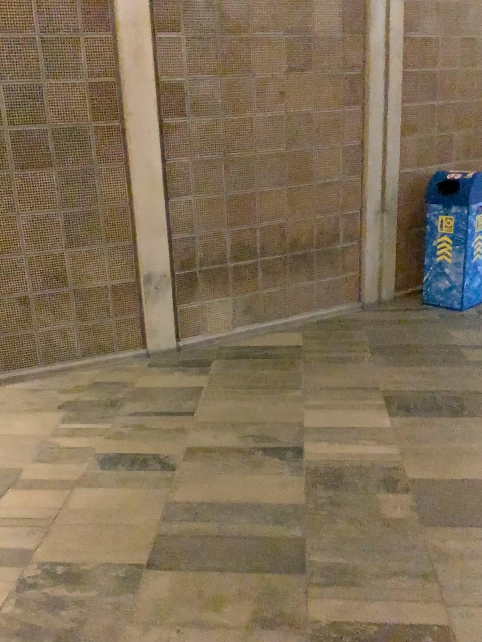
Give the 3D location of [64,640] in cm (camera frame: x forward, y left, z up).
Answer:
(214, 57, -103)

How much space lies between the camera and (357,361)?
4411 millimetres

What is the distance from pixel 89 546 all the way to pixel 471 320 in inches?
134

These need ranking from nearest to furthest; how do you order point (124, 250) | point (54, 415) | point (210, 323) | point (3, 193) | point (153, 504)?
point (153, 504) → point (54, 415) → point (3, 193) → point (124, 250) → point (210, 323)

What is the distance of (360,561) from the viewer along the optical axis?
8.10 feet

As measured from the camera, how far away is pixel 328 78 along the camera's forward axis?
493cm

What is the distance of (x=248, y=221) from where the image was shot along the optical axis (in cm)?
489

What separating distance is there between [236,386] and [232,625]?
6.60 feet

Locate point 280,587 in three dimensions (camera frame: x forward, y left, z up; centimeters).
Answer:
(236, -14, -93)

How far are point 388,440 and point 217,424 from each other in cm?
90

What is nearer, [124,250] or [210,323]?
[124,250]

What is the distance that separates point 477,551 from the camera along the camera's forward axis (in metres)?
2.50

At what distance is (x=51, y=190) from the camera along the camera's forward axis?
419 cm

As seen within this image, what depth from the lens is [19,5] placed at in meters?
3.85

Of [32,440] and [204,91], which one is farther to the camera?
[204,91]

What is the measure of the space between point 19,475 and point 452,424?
2179mm

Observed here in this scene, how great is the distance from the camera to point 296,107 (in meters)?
4.86

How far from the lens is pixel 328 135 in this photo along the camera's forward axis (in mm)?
5032

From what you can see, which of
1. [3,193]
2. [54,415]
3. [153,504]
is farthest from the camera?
[3,193]

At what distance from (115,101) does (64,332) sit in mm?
1527

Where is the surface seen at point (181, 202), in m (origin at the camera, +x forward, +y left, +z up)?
(4.59, 0.40, 0.81)

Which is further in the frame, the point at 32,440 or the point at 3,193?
the point at 3,193

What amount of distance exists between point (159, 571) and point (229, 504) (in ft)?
1.66
